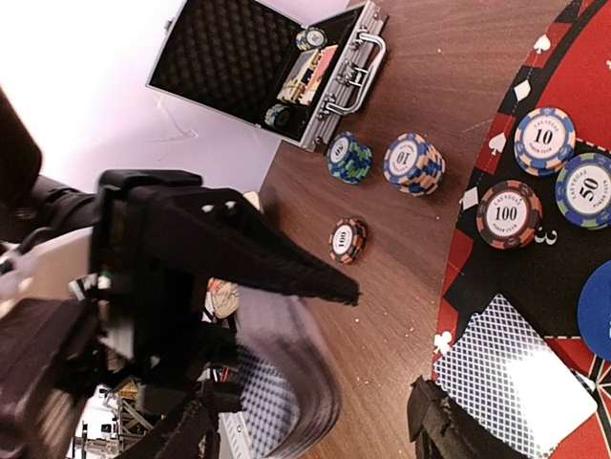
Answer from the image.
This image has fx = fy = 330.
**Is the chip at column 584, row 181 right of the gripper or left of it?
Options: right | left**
right

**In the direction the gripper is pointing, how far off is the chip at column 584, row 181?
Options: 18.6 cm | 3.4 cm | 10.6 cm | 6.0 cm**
6.0 cm

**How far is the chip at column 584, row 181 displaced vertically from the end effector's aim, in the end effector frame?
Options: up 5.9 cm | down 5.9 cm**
up 5.9 cm

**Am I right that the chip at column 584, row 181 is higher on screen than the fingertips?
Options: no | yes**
yes

